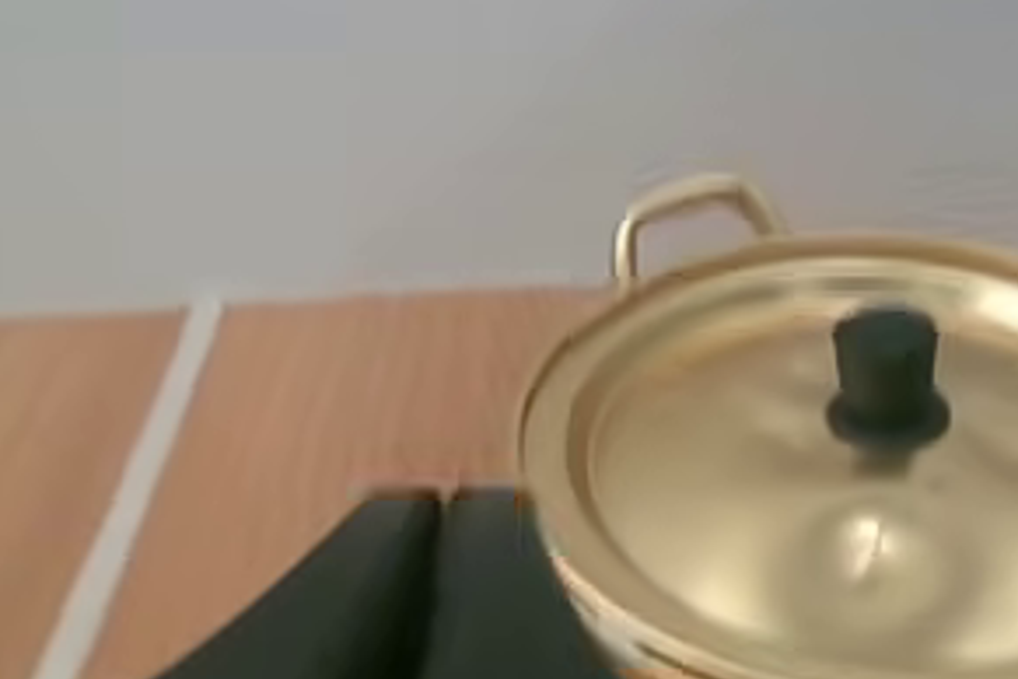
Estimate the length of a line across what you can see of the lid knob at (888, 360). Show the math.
Actual size: about 3.2 cm
Edges: (888, 306), (888, 449)
Size in the image = 449 - 306 = 143 px
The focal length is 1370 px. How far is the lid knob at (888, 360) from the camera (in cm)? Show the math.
Depth = focal length * actual size / size in the image = 1370 * 3.2 / 143 = 30.7 cm
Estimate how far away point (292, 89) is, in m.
0.488
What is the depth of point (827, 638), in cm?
26.1
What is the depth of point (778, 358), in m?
0.344
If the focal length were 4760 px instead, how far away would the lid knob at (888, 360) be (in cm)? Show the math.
Depth = focal length * actual size / size in the image = 4760 * 3.2 / 143 = 106.5 cm
